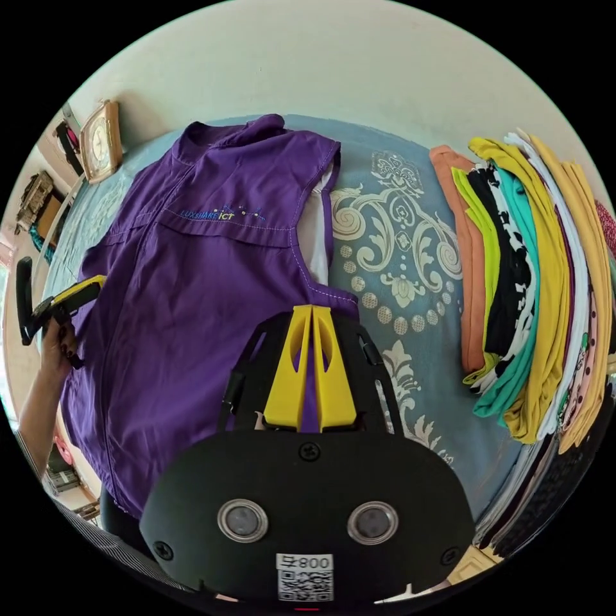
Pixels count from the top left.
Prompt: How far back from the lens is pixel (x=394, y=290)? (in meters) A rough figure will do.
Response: About 0.16 meters

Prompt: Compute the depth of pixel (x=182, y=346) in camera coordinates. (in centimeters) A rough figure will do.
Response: About 15 centimeters

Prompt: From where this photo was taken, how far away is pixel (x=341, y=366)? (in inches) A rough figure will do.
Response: About 3 inches

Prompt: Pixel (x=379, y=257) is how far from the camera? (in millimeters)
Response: About 168 millimeters

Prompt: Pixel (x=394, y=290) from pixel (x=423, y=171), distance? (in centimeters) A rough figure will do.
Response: About 23 centimeters

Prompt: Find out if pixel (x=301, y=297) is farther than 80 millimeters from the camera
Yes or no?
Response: Yes

